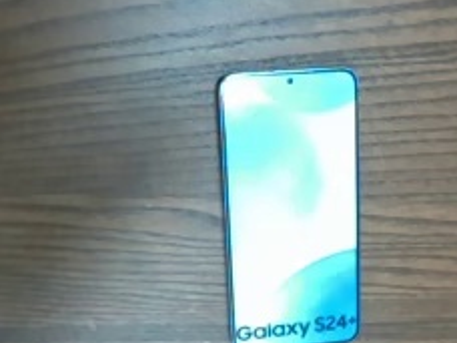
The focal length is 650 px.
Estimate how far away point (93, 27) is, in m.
0.327
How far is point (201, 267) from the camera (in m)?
0.364
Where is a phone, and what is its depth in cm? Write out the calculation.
Pixel: (289, 109)
Endpoints: (225, 213), (357, 208)
Span in pixels = √((357 − 225)² + (213 − 208)²) = 132 px
Actual span ≈ 7.4 cm
Distance from the camera = focal length × actual span / span in pixels = 650 × 7.4 / 132 = 36.4 cm
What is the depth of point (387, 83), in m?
0.361
